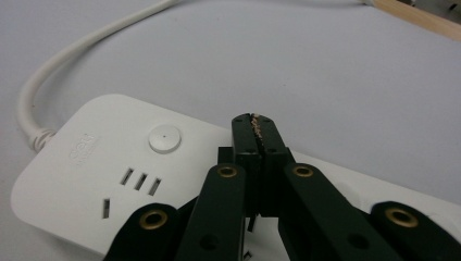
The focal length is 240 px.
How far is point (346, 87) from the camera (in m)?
0.192
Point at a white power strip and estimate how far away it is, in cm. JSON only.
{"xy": [109, 179], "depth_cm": 9.7}
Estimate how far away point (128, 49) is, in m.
0.192
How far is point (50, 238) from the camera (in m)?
0.108
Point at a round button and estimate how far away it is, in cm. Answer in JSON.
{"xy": [164, 137], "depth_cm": 11.0}
